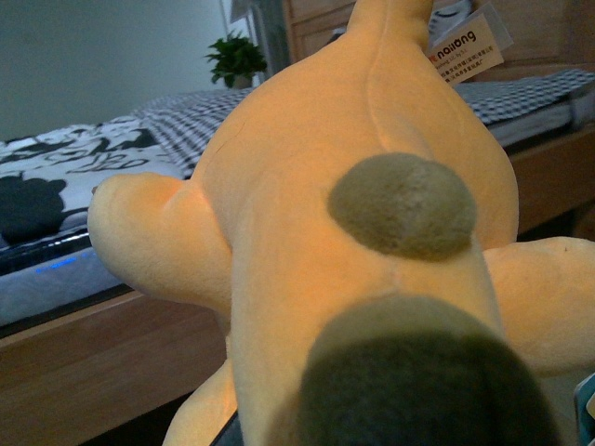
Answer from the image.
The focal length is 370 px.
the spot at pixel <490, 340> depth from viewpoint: 65 millimetres
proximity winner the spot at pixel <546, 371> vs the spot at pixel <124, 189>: the spot at pixel <546, 371>
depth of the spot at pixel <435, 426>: 57 millimetres
